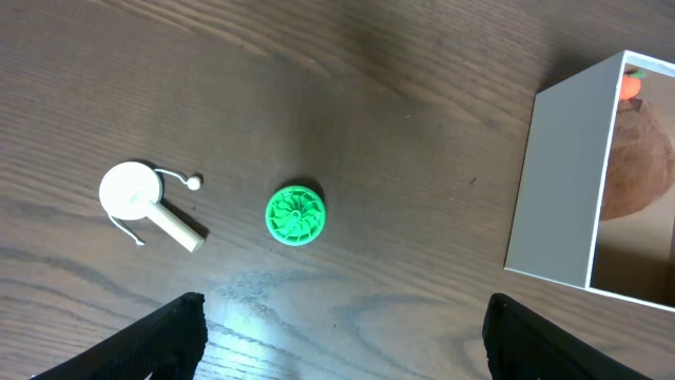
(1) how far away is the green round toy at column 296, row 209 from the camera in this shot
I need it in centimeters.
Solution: Depth: 29.7 cm.
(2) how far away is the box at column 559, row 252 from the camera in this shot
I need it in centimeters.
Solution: Depth: 27.4 cm.
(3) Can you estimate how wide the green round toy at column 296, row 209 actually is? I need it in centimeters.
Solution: Around 5.1 cm, I'd say.
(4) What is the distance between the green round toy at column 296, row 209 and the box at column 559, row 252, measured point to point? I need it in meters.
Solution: roughly 0.218 m
